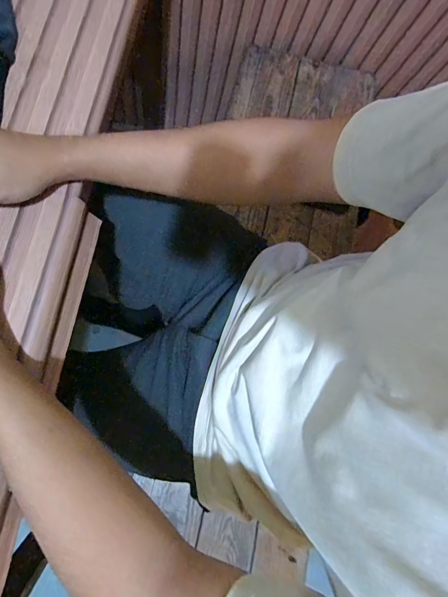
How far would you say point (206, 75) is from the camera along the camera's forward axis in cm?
83.7

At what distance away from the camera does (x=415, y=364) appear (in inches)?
8.86

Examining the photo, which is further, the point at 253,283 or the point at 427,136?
the point at 253,283

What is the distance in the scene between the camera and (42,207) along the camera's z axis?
0.327 metres

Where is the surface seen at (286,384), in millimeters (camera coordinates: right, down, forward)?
(51, 75, 321)

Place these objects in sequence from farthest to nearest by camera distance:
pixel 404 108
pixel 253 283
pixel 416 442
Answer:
pixel 253 283
pixel 404 108
pixel 416 442

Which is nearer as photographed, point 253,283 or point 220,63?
point 253,283

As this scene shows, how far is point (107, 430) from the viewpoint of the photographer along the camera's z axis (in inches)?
18.26

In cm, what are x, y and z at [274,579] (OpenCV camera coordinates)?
(6.8, 43.3, 57.3)

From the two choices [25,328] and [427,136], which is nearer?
[427,136]

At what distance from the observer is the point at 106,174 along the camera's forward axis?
0.321 metres

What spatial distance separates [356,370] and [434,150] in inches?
6.58

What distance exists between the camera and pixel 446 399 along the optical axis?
20.1 centimetres

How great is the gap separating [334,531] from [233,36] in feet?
2.953

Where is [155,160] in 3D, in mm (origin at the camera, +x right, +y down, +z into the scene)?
(-69, -135, 319)

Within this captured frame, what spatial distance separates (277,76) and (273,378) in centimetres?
69.0

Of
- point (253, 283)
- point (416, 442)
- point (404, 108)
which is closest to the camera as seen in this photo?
point (416, 442)

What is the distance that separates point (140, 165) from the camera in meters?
0.318

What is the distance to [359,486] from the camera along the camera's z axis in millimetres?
225

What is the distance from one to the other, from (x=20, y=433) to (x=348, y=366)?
254 millimetres

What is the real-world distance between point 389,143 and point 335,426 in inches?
8.61

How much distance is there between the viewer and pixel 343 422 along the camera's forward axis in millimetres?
253

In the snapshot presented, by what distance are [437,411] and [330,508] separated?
0.301 ft
